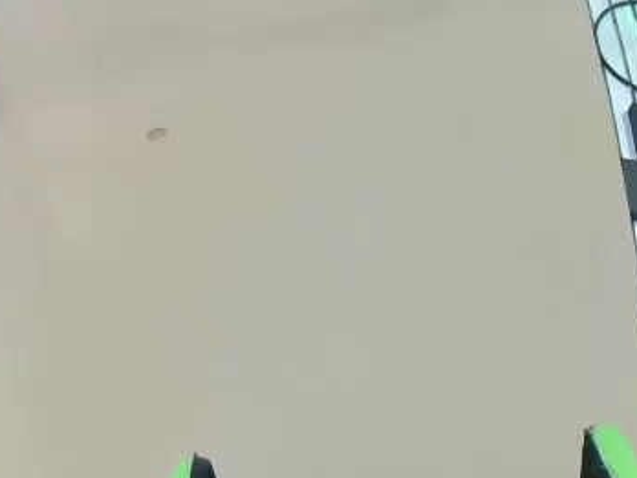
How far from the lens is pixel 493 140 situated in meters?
0.481

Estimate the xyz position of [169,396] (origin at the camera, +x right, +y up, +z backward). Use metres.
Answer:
(-0.100, -0.104, -0.428)

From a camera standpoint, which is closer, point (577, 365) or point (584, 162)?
point (577, 365)

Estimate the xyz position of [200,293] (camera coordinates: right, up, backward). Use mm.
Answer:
(-82, -38, -453)

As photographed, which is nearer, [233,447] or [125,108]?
[233,447]

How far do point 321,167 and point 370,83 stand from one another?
0.083 m

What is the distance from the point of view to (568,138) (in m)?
0.478

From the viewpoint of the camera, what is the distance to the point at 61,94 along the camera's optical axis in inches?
20.95

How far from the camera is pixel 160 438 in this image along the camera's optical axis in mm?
417

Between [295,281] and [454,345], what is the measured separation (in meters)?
0.116

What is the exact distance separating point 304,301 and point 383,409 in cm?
9.0

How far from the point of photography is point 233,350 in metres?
0.436

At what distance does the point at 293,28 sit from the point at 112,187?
19.8 centimetres

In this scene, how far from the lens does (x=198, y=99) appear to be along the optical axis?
51.6 cm

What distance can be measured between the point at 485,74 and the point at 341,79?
115mm

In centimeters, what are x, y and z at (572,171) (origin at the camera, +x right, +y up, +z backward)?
(18.8, 5.2, -46.8)

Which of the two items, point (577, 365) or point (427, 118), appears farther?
point (427, 118)

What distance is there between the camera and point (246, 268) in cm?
45.8

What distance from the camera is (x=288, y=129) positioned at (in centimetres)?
49.8

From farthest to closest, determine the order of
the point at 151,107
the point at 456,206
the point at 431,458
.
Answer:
the point at 151,107 > the point at 456,206 > the point at 431,458

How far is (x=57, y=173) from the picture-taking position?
1.646 ft

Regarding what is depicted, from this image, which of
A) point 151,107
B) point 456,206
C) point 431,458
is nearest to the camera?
point 431,458

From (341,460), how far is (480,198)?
206 millimetres
